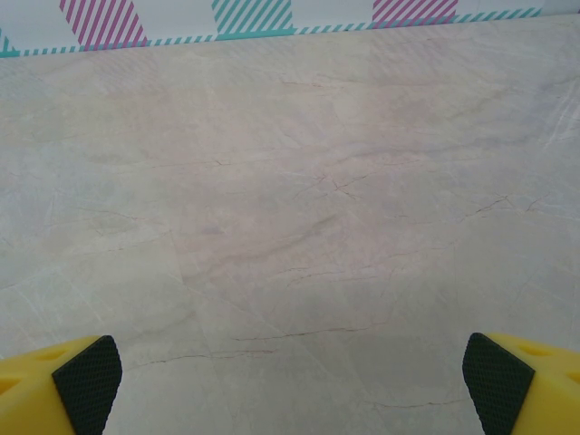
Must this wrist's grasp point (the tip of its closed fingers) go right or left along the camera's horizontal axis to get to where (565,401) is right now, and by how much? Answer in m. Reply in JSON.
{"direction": "right", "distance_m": 0.046}

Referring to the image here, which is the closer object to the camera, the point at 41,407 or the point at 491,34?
the point at 41,407

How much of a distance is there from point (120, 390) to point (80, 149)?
0.200m

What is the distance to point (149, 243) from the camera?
0.707ft

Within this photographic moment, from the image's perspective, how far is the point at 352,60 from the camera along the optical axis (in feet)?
1.063

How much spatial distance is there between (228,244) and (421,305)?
11.0 centimetres

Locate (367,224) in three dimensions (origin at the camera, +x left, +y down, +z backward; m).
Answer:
(-0.048, 0.003, -0.207)

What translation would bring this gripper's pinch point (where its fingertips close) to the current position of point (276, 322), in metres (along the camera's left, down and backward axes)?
(0.006, 0.016, -0.083)

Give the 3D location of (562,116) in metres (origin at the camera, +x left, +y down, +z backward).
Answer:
(-0.194, -0.072, -0.248)

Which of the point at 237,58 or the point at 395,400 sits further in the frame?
the point at 237,58

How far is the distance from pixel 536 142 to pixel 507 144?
0.061 ft

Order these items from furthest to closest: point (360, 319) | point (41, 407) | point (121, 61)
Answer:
1. point (121, 61)
2. point (360, 319)
3. point (41, 407)

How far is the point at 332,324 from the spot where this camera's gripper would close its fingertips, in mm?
84

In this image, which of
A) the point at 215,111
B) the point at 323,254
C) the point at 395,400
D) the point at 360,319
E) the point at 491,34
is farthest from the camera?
the point at 491,34

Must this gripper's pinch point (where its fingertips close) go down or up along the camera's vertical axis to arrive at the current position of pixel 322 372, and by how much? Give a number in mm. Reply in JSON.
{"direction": "down", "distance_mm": 34}

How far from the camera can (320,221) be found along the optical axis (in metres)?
0.212

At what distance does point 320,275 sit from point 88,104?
0.275m

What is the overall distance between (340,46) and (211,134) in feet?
0.536

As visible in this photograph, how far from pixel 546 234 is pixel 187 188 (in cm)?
21.6

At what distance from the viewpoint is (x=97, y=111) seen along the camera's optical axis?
0.315 meters

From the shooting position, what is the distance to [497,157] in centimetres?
23.0

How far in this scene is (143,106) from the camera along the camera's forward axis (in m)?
0.312

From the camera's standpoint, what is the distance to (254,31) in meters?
0.380

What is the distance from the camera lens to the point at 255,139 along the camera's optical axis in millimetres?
268

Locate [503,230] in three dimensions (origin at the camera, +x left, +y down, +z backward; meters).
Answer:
(-0.120, 0.007, -0.195)

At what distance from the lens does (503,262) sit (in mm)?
183

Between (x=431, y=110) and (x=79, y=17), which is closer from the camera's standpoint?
(x=431, y=110)
